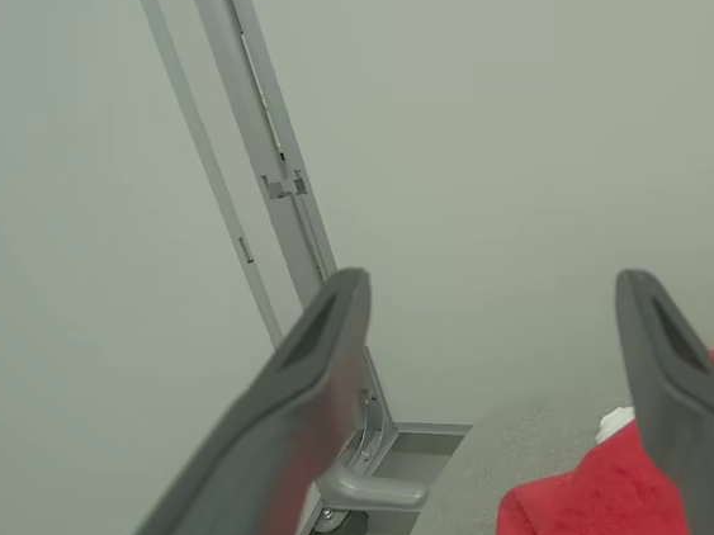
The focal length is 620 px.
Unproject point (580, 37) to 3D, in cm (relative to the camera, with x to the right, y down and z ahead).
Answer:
(23.3, -24.4, 62.0)

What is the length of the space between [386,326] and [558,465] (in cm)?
48.6

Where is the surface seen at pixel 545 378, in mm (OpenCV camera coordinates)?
(253, 150, 810)

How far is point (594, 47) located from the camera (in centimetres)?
61.8

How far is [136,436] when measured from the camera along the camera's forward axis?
0.621m

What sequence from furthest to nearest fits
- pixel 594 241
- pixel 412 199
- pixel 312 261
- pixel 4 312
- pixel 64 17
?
pixel 312 261 → pixel 412 199 → pixel 594 241 → pixel 64 17 → pixel 4 312

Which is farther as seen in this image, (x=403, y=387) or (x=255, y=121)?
(x=403, y=387)

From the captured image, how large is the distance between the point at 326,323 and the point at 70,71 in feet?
1.893

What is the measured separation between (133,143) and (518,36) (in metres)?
0.406

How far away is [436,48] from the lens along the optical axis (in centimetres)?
70.1

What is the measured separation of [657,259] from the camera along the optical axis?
67.3cm

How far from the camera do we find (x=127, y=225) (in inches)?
24.73

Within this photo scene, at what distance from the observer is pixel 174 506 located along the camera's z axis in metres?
0.070

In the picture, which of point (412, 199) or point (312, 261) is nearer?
point (412, 199)

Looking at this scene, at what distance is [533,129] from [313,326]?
64.7cm

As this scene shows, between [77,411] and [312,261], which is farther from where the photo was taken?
[312,261]

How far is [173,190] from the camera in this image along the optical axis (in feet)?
2.232

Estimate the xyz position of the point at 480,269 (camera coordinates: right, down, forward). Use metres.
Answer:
(0.159, 0.002, 0.792)

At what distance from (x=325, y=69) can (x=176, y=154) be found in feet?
0.692

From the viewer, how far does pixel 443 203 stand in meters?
0.778

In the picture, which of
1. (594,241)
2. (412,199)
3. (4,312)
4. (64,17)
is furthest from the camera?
(412,199)

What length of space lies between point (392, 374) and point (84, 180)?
507 millimetres

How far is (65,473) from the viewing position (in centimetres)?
55.5
